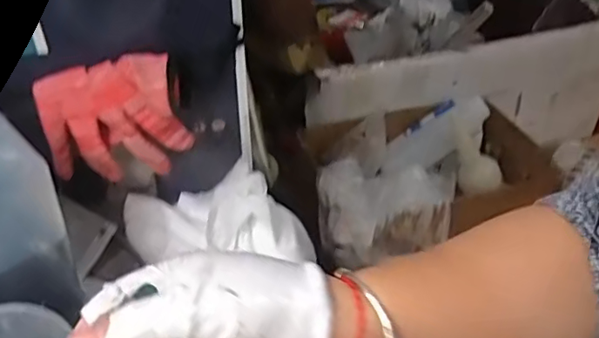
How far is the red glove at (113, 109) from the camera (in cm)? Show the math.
Edges: (54, 170), (189, 131)
Real span ≈ 10.8 cm
Apparent span = sqrt((189 - 54)^2 + (170 - 131)^2) = 141 px
Focal length ≈ 580 px
Depth = focal length * real span / apparent span = 580 * 10.8 / 141 = 44.4 cm
